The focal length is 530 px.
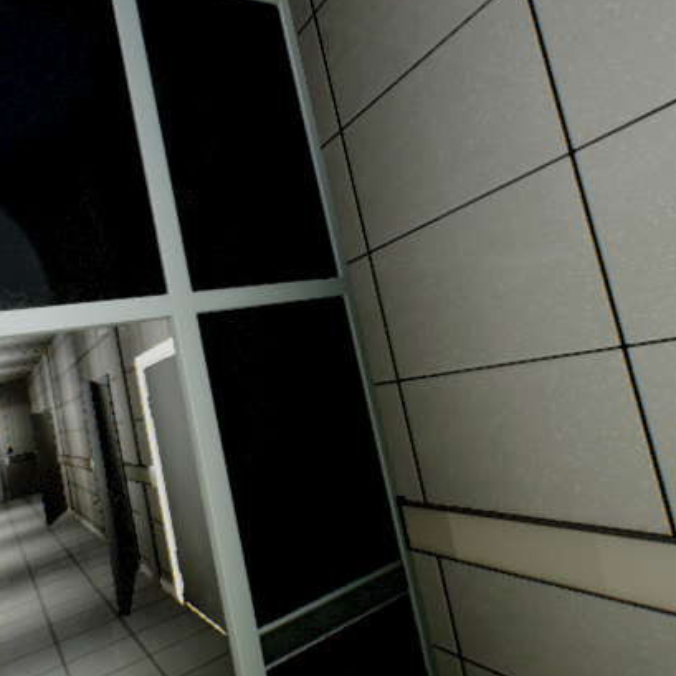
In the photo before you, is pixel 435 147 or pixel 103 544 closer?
pixel 435 147

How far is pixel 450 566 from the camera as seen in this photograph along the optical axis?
189 cm

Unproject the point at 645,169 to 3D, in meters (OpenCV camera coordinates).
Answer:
(0.67, -0.37, 1.20)

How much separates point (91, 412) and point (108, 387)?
1.37m

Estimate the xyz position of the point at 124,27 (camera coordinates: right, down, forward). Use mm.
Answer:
(-731, -1063, 1730)

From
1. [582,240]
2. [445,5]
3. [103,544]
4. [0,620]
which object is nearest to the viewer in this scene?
[582,240]

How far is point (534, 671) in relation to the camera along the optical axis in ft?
5.45

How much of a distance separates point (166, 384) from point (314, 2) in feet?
9.92

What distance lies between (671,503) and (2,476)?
56.3ft

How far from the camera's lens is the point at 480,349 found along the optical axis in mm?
1641

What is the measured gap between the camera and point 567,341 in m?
1.41

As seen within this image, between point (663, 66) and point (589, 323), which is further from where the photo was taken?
point (589, 323)

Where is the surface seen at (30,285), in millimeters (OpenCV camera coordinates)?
(-890, -154, 1467)

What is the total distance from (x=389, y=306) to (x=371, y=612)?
42.9 inches

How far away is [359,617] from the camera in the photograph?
1889 mm

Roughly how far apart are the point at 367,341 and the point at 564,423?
2.66 feet

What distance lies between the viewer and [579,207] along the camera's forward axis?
1334 mm

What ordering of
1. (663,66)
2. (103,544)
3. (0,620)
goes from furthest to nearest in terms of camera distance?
(103,544), (0,620), (663,66)

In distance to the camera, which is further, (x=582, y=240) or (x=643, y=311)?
(x=582, y=240)

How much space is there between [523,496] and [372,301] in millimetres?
835

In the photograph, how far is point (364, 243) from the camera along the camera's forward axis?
2.00 m

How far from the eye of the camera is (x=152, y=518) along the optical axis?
514 centimetres

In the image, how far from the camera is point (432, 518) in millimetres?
1856
